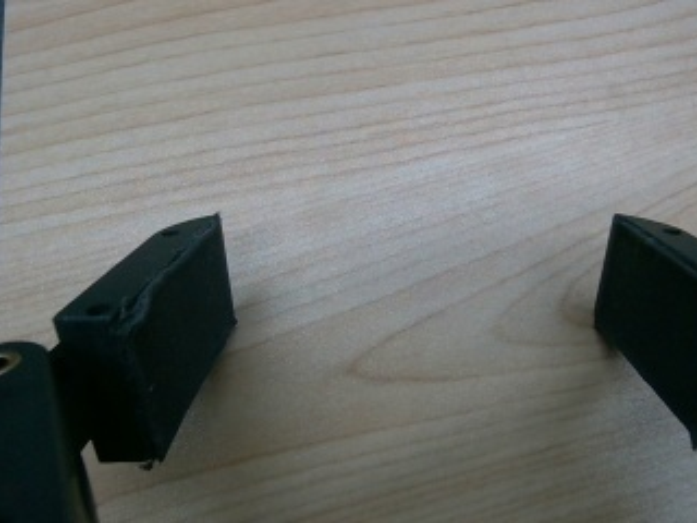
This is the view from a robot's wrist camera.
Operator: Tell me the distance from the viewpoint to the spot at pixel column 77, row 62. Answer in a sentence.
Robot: The camera sees the spot at pixel column 77, row 62 at a depth of 13.8 cm.
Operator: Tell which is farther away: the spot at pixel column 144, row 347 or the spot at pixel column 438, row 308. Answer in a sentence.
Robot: Out of the spot at pixel column 144, row 347 and the spot at pixel column 438, row 308, the one further from the camera is the spot at pixel column 438, row 308.
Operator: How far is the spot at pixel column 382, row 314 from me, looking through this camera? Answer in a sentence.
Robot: The estimated depth of the spot at pixel column 382, row 314 from the camera is 10.4 cm.
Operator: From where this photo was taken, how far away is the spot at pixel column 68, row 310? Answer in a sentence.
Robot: Seen from the camera, the spot at pixel column 68, row 310 lies at a depth of 6.4 cm.
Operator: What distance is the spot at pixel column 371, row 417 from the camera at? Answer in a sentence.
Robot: Looking through the camera, the spot at pixel column 371, row 417 is about 9.5 cm away.
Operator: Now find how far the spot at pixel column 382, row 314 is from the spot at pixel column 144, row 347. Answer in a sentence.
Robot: From the spot at pixel column 144, row 347 to the spot at pixel column 382, row 314 it is 5.1 cm.
